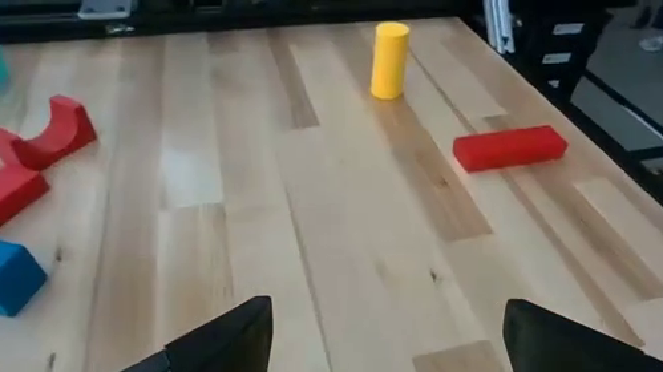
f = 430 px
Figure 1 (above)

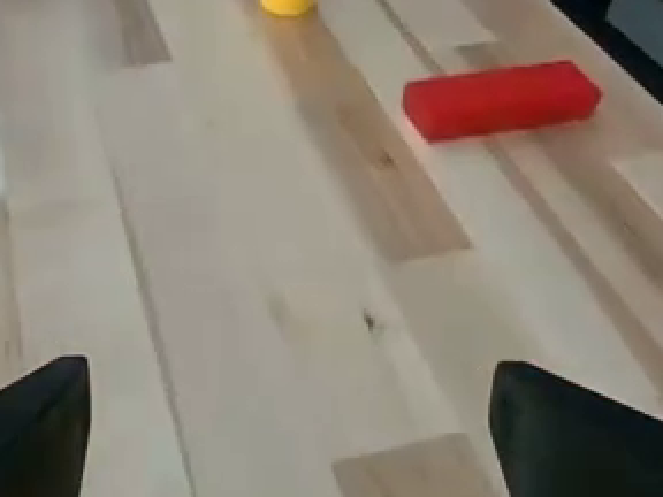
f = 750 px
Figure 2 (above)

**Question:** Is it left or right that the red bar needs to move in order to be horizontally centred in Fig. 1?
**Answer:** left

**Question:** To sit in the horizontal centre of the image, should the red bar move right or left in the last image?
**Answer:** left

